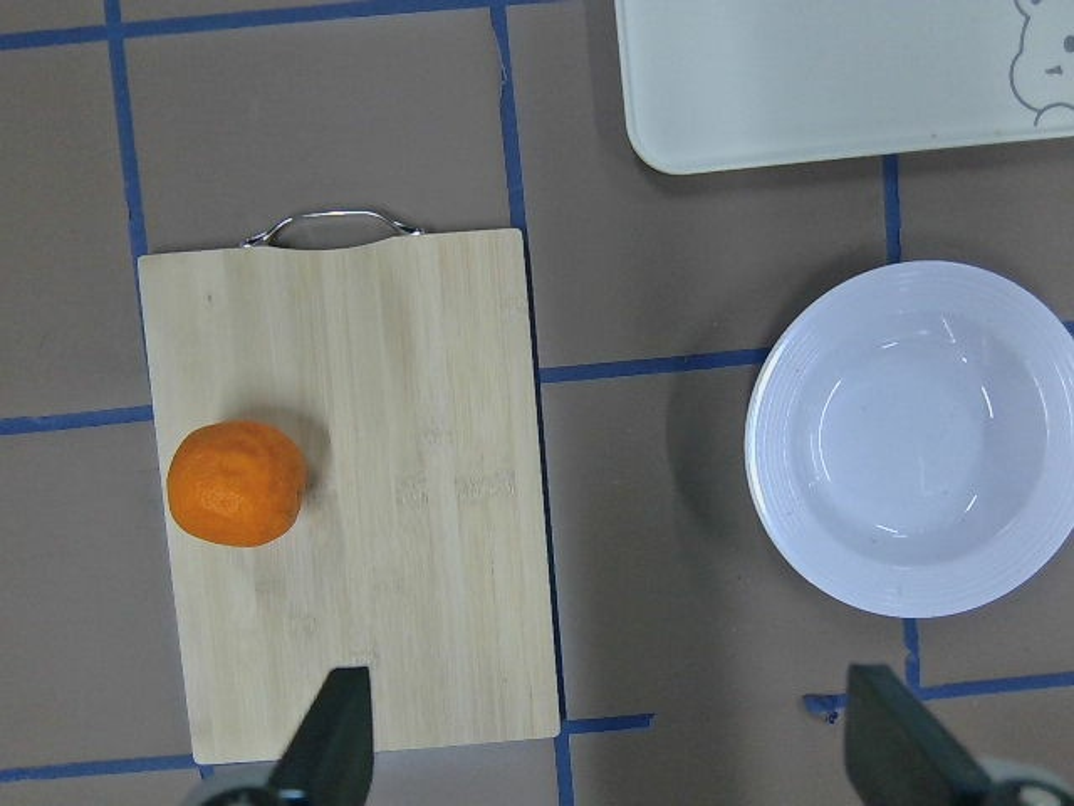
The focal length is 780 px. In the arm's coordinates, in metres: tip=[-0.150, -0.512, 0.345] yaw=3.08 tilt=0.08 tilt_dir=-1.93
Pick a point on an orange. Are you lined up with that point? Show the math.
Orange: pixel (237, 484)
Spot straight below the gripper: (552, 476)
Offset right in the picture ≈ -0.175 m
Offset up in the picture ≈ 0.009 m
Picture right, in the arm's axes = (cos(yaw), sin(yaw)) = (cos(3.08), sin(3.08)) = (-0.998, 0.062)
Picture up, in the arm's axes = (-sin(yaw), cos(yaw)) = (-0.062, -0.998)
Move = offset right × picture right + offset up × picture up = -0.175 × (-0.998, 0.062) + 0.009 × (-0.062, -0.998) = (0.174, -0.020) m
Target = tip + move = (-0.150, -0.512) + (0.174, -0.020) = (0.024, -0.532) m
Distance to move = √(0.174² + (-0.020)²) = 0.175 m
Lined up (within 0.02 m)? 0.175 ≥ 0.02, so no
